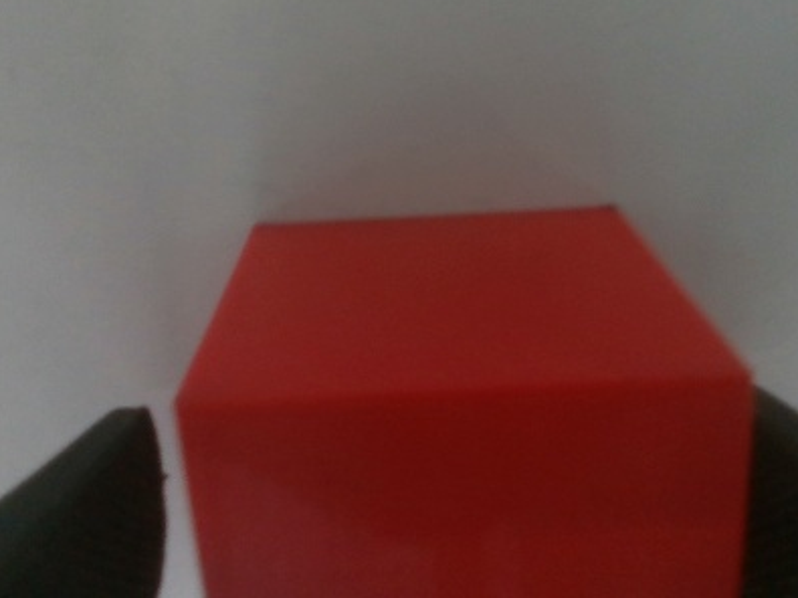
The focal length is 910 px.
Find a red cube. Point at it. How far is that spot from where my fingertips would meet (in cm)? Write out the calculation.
Where the fingertips would meet: pixel (446, 473), depth ≈ 11.9 cm
Red cube: pixel (467, 392), depth ≈ 9.4 cm
Ahead = object depth - fingertip depth = 9.4 - 11.9 = -2.5 cm
Right of the fingertips ≈ 0.1 cm
Down from the fingertips ≈ -1.5 cm
Straight-line distance = sqrt(ahead^2 + right^2 + down^2) = sqrt((-2.5)^2 + 0.1^2 + (-1.5)^2) = 2.9 cm
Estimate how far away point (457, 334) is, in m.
0.105
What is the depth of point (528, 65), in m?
0.128
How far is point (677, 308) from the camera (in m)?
0.114
